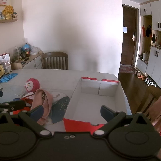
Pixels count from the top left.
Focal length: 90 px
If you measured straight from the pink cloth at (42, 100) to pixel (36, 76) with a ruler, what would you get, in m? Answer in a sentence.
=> It comes to 0.4 meters.
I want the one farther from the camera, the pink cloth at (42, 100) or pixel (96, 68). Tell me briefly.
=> Pixel (96, 68), I'd say.
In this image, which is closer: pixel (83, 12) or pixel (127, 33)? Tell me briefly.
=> Going with pixel (83, 12).
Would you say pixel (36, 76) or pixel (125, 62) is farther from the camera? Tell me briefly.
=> Probably pixel (125, 62).
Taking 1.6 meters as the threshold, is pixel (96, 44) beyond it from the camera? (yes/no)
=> No
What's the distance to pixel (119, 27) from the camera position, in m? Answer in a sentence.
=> I'd say 1.1 meters.
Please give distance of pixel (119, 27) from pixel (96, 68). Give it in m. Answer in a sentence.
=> That's roughly 0.8 meters.
